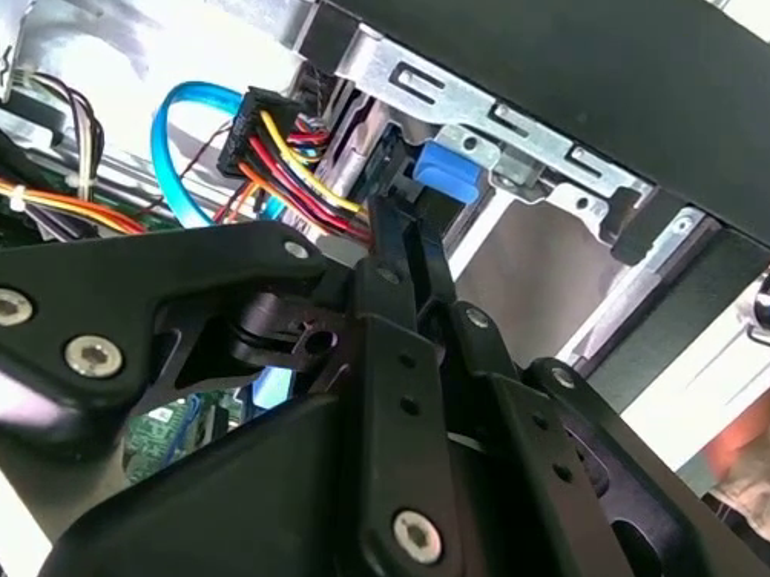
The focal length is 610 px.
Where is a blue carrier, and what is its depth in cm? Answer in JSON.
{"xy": [444, 168], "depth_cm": 15.0}
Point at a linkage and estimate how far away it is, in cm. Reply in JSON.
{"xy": [398, 376], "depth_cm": 8.9}
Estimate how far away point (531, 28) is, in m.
0.122
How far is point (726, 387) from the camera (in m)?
0.415
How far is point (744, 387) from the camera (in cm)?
41.5
